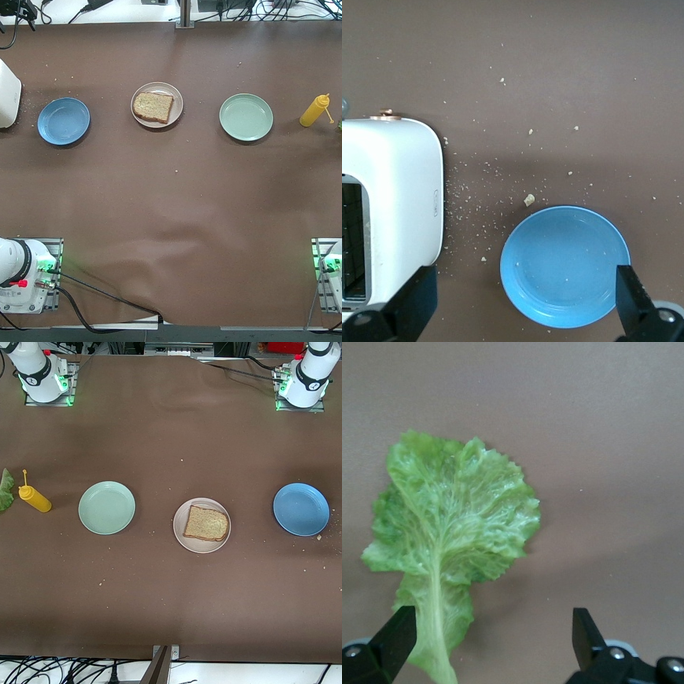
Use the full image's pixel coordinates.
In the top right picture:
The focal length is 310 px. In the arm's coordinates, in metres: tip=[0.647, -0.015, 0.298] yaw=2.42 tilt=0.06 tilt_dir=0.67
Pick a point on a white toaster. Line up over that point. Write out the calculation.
White toaster: at (388, 192)
Where the gripper would land: (542, 168)
Offset right in the image ≈ -0.154 m
Offset up in the image ≈ 0.006 m, after correcting for the viewing angle (in raw pixels, the point is below the landing spot)
Image right, in the arm's axes = (cos(yaw), sin(yaw)) = (cos(2.42), sin(2.42)) = (-0.751, 0.661)
Image up, in the arm's axes = (-sin(yaw), cos(yaw)) = (-0.661, -0.751)
Move = offset right * image right + offset up * image up = -0.154 * (-0.751, 0.661) + 0.006 * (-0.661, -0.751) = (0.112, -0.106) m
Goal = tip + move = (0.647, -0.015) + (0.112, -0.106) = (0.759, -0.121) m
Distance to move = sqrt(0.112^2 + (-0.106)^2) = 0.154 m
Lined up to begin with (within 0.02 m)? 0.154 >= 0.02, so no
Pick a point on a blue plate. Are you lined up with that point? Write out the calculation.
Blue plate: at (560, 267)
Where the gripper would land: (542, 168)
Offset right in the image ≈ 0.027 m
Offset up in the image ≈ -0.159 m
Image right, in the arm's axes = (cos(yaw), sin(yaw)) = (cos(2.42), sin(2.42)) = (-0.751, 0.661)
Image up, in the arm's axes = (-sin(yaw), cos(yaw)) = (-0.661, -0.751)
Move = offset right * image right + offset up * image up = 0.027 * (-0.751, 0.661) + (-0.159) * (-0.661, -0.751) = (0.085, 0.137) m
Goal = tip + move = (0.647, -0.015) + (0.085, 0.137) = (0.732, 0.122) m
Distance to move = sqrt(0.085^2 + 0.137^2) = 0.161 m
Lined up (within 0.02 m)? 0.161 >= 0.02, so no
